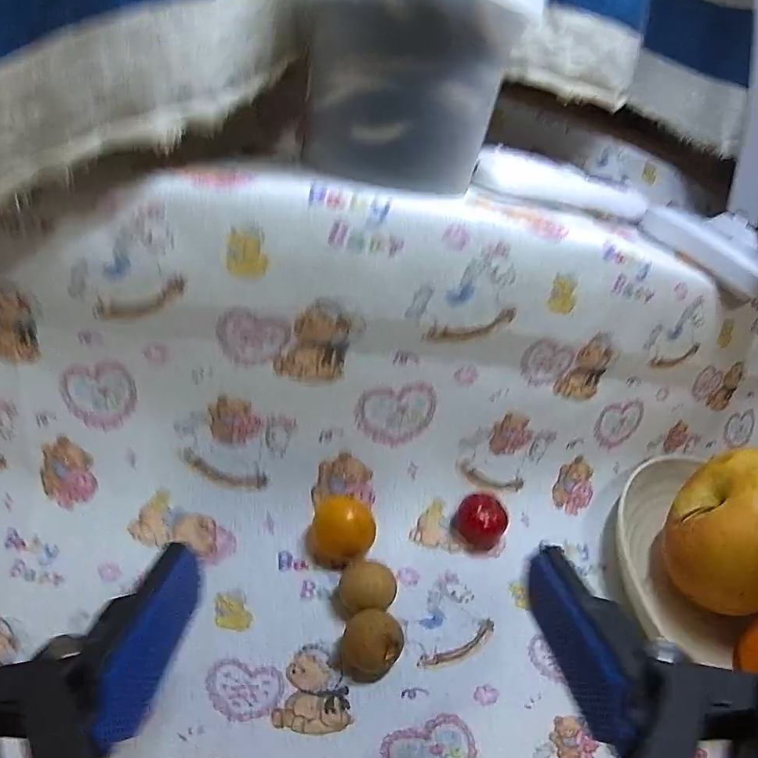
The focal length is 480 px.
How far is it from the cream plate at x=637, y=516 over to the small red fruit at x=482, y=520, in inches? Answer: 4.3 in
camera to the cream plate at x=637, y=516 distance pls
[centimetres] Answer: 24.6 cm
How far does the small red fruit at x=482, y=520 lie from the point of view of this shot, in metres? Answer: 0.220 m
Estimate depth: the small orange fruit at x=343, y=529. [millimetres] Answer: 199 mm
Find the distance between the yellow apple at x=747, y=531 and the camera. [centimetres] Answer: 15.7 cm
